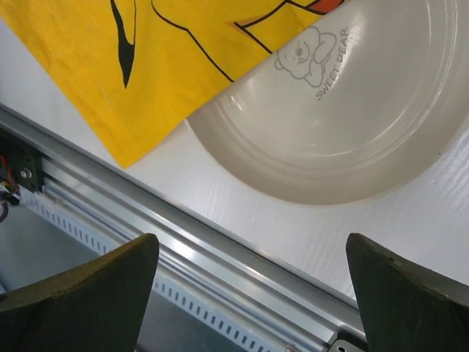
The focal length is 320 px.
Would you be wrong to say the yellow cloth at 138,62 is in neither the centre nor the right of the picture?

No

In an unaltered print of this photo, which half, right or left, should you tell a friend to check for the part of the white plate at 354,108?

Right

